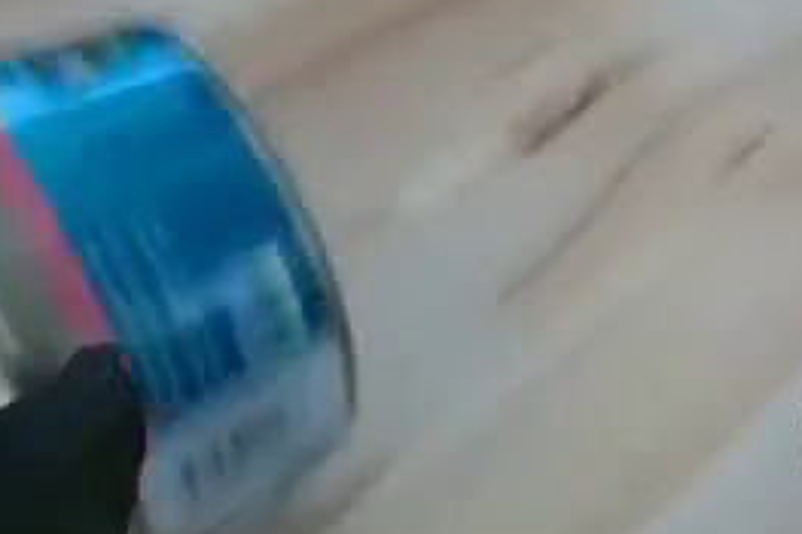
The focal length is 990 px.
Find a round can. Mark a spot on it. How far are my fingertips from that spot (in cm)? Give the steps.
Where the fingertips would meet: at (475, 403), depth ≈ 11.0 cm
Round can: at (102, 218), depth ≈ 12.6 cm
Forward = object depth − fingertip depth = 12.6 − 11.0 = 1.6 cm
Right of the fingertips ≈ -4.6 cm
Down from the fingertips ≈ -2.1 cm
Straight-line distance = √(forward² + right² + down²) = √(1.6² + (-4.6)² + (-2.1)²) = 5.3 cm
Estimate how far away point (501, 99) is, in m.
0.247
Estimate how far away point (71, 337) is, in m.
0.120
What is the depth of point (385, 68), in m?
0.250
